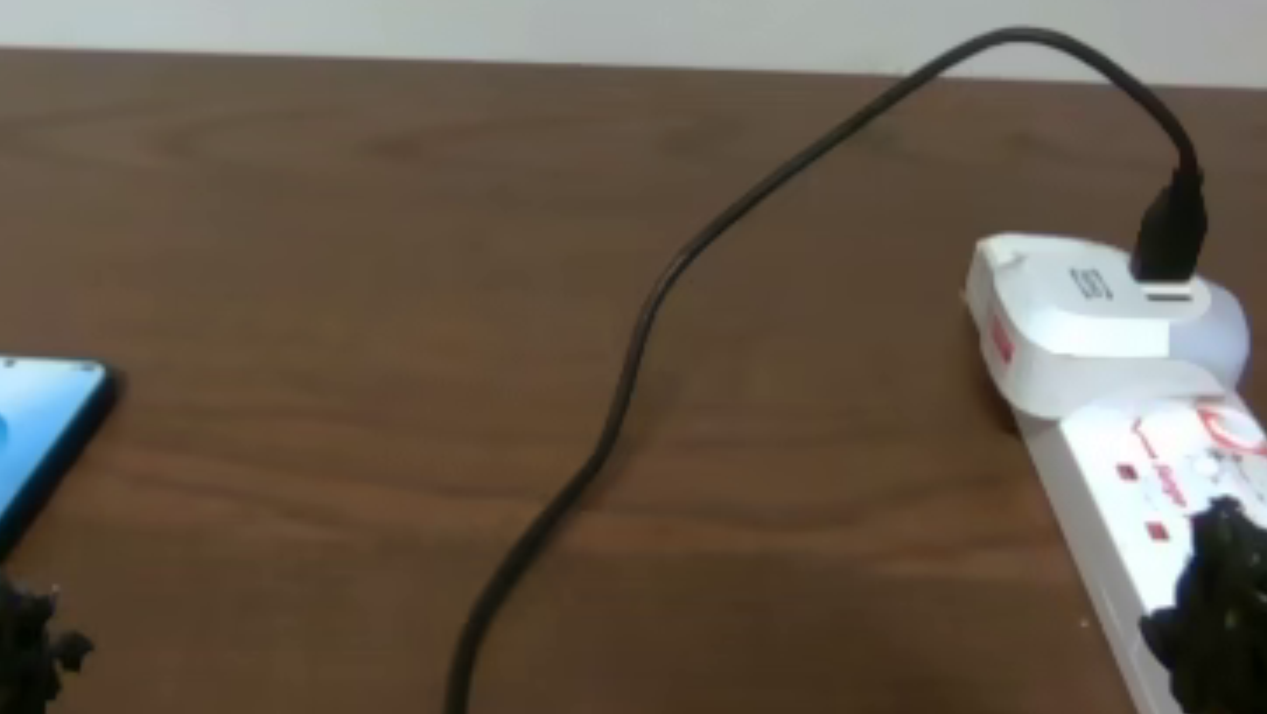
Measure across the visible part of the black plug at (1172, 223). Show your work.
Real size ≈ 3.3 cm
Opposite edges: (1158, 282), (1186, 170)
Apparent size = √((1186 - 1158)² + (282 - 170)²) = 115 px
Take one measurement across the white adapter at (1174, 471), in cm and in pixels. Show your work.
Real size ≈ 6.1 cm
Opposite edges: (1058, 522), (1261, 434)
Apparent size = √((1261 - 1058)² + (522 - 434)²) = 221 px
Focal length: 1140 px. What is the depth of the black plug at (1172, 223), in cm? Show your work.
Depth = focal length · real size / apparent size = 1140 · 3.3 / 115 = 32.7 cm
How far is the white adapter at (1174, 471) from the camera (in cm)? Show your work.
Depth = focal length · real size / apparent size = 1140 · 6.1 / 221 = 31.5 cm
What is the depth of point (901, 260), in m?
0.450
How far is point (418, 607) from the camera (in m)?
0.303
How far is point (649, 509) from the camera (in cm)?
33.4
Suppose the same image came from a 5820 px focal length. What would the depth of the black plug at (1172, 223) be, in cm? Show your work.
Depth = focal length · real size / apparent size = 5820 · 3.3 / 115 = 167.0 cm
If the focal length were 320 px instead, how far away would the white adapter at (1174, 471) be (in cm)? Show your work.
Depth = focal length · real size / apparent size = 320 · 6.1 / 221 = 8.8 cm
